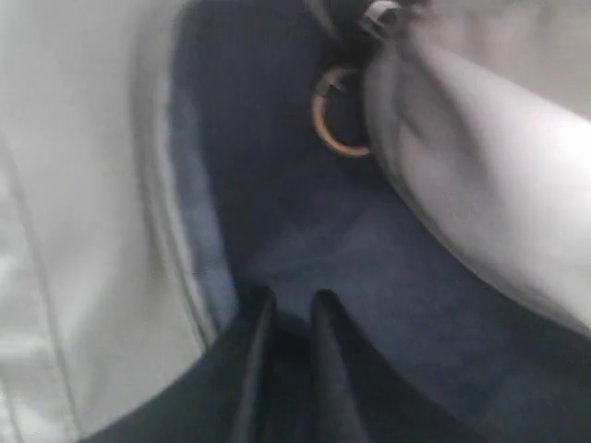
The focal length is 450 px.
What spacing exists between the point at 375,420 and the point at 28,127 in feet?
0.309

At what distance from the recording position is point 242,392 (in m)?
0.072

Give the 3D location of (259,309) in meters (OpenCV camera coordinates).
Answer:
(-0.008, 0.024, 0.102)

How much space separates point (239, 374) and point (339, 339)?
23mm

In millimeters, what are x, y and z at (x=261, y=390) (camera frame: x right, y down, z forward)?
(-7, 38, 92)

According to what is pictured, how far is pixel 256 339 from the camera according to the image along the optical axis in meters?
0.089

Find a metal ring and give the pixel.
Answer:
(337, 114)

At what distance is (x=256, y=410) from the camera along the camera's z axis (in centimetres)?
8.0

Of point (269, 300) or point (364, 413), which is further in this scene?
point (269, 300)

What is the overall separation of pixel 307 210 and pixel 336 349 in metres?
0.068

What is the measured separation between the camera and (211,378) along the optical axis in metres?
0.076

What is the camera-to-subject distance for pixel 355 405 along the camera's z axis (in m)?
0.069

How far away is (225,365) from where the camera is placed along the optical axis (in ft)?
0.263

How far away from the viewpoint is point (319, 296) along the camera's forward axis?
0.111 meters

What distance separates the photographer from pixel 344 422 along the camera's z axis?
6.6 cm
